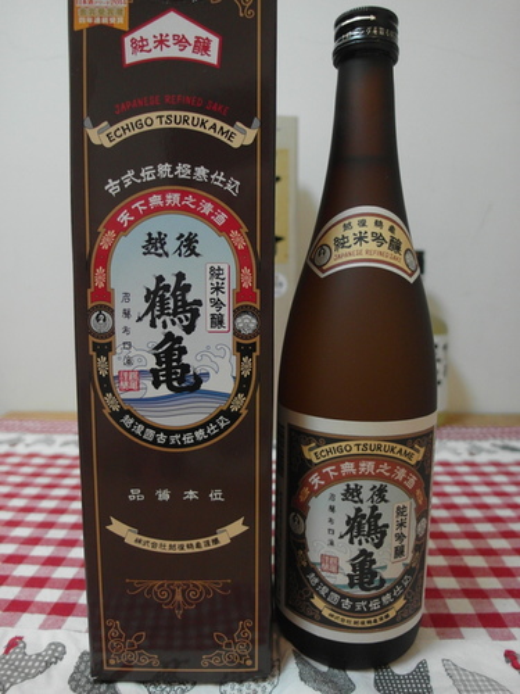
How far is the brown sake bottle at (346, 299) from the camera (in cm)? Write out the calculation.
Endpoints: (366, 8), (350, 670)
Real span ~ 33.3 cm
Span in pixels = sqrt((366 - 350)**2 + (670 - 8)**2) = 662 px
Focal length ~ 480 px
Depth = focal length * real span / span in pixels = 480 * 33.3 / 662 = 24.1 cm
